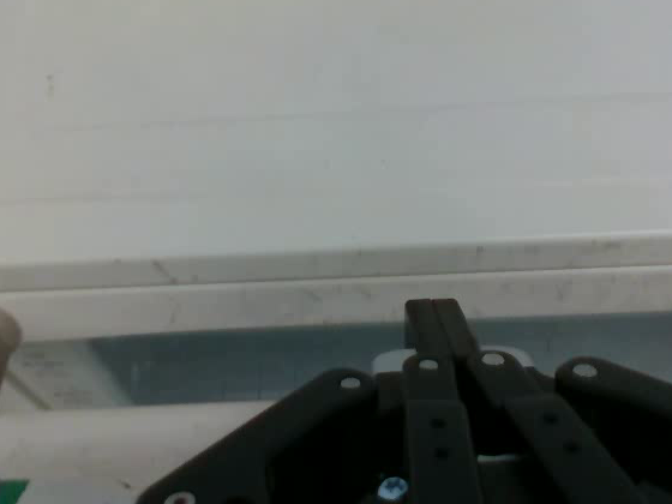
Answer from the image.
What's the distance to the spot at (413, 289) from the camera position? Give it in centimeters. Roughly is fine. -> I'd estimate 22 cm.
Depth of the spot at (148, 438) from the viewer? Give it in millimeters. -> Close to 201 mm.
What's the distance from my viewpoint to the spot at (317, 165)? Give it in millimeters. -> Close to 226 mm.
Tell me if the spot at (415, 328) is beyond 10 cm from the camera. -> yes
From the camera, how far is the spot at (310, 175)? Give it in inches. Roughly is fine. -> Maybe 9 in.
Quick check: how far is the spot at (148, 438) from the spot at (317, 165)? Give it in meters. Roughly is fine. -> Straight line: 0.09 m.
